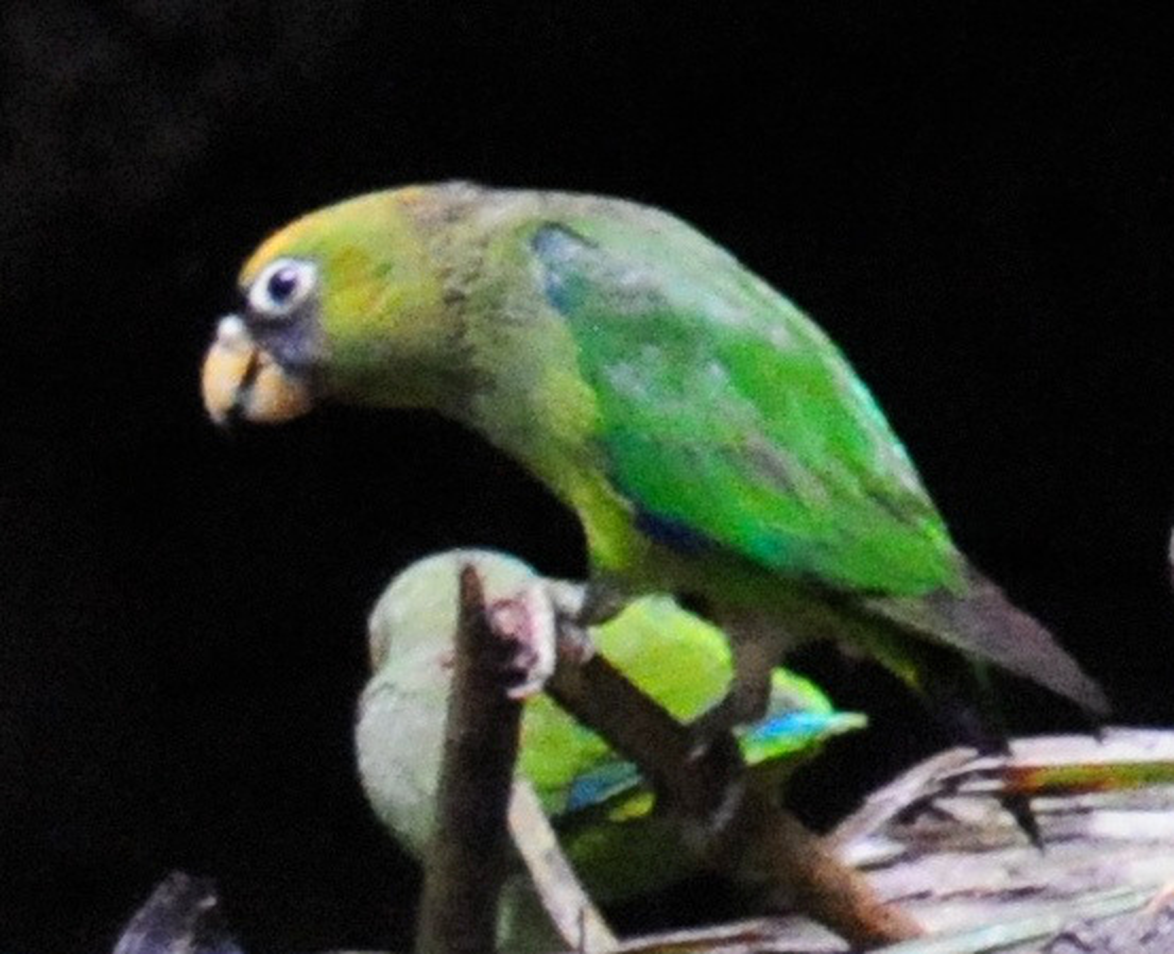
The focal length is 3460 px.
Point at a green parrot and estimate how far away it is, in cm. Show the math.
Position in the image: (637, 419)
Edges: (287, 228), (1102, 693)
Span in the image = √((1102 − 287)² + (693 − 228)²) = 938 px
Physical span ≈ 15.8 cm
Depth = focal length × physical span / span in the image = 3460 × 15.8 / 938 = 58.3 cm
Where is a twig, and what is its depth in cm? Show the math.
Position in the image: (714, 808)
Edges: (561, 668), (901, 940)
Span in the image = √((901 − 561)² + (940 − 668)²) = 435 px
Physical span ≈ 6.9 cm
Depth = focal length × physical span / span in the image = 3460 × 6.9 / 435 = 54.9 cm
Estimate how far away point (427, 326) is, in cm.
57.9
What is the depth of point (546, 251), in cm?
58.6
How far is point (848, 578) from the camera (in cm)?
57.1
